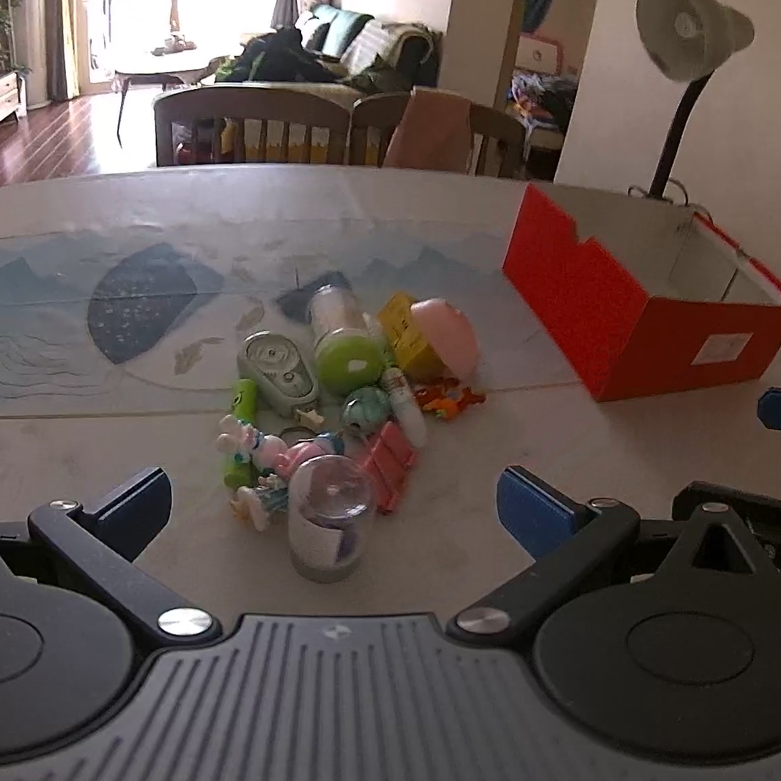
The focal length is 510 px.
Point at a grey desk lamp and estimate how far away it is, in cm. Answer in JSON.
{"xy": [688, 34], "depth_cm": 43.9}
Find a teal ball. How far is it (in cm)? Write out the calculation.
Pixel: (366, 411)
Endpoints: (346, 400), (387, 420)
Span in the image = sqrt((387 - 346)^2 + (420 - 400)^2) = 46 px
Real span: about 3.0 cm
Distance from the camera = focal length * real span / span in the image = 510 * 3.0 / 46 = 33.3 cm
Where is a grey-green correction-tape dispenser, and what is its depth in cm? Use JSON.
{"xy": [280, 374], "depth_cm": 35.9}
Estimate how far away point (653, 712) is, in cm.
3.7
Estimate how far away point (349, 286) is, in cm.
47.9
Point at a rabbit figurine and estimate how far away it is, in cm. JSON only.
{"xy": [249, 448], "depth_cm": 28.8}
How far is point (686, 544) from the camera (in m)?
0.070
